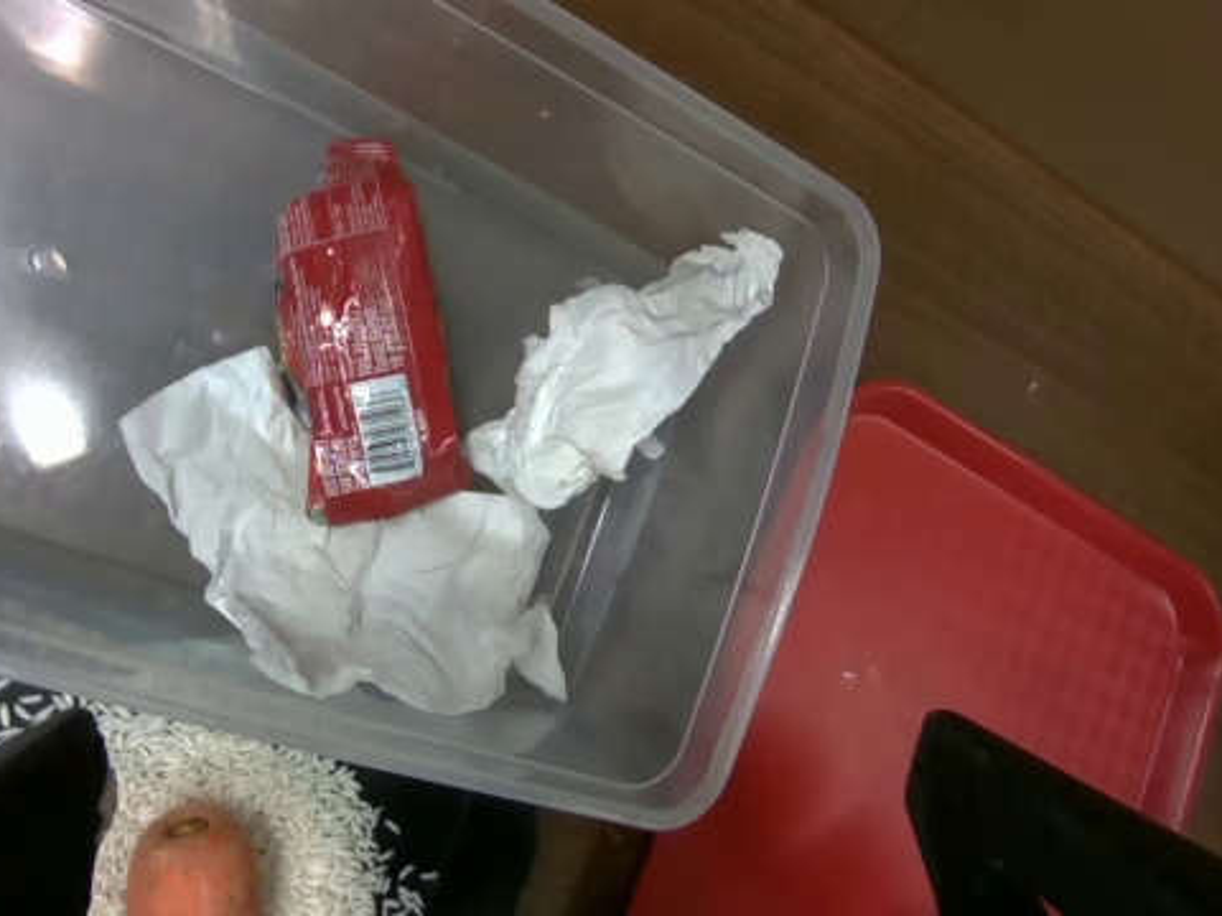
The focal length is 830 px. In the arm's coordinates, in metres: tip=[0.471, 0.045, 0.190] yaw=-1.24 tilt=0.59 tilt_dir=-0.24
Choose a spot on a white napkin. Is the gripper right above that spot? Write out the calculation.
White napkin: at (380, 601)
Spot straight below the gripper: (325, 590)
Gap right in the image ≈ 0.018 m
Gap up in the image ≈ -0.005 m
Image right, in the arm's axes = (cos(yaw), sin(yaw)) = (cos(-1.24), sin(-1.24)) = (0.325, -0.946)
Image up, in the arm's axes = (-sin(yaw), cos(yaw)) = (0.946, 0.325)
Move = gap right * image right + gap up * image up = 0.018 * (0.325, -0.946) + (-0.005) * (0.946, 0.325) = (0.001, -0.019) m
Target = tip + move = (0.471, 0.045) + (0.001, -0.019) = (0.472, 0.026) m
Distance to move = sqrt(0.001^2 + (-0.019)^2) = 0.019 m
Lined up (within 0.02 m)? 0.019 < 0.02, so yes
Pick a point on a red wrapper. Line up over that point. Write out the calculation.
Red wrapper: at (357, 321)
Spot straight below the gripper: (325, 590)
Gap right in the image ≈ 0.008 m
Gap up in the image ≈ 0.080 m
Image right, in the arm's axes = (cos(yaw), sin(yaw)) = (cos(-1.24), sin(-1.24)) = (0.325, -0.946)
Image up, in the arm's axes = (-sin(yaw), cos(yaw)) = (0.946, 0.325)
Move = gap right * image right + gap up * image up = 0.008 * (0.325, -0.946) + 0.080 * (0.946, 0.325) = (0.078, 0.018) m
Target = tip + move = (0.471, 0.045) + (0.078, 0.018) = (0.549, 0.063) m
Distance to move = sqrt(0.078^2 + 0.018^2) = 0.080 m
Lined up to begin with (within 0.02 m)? 0.080 >= 0.02, so no
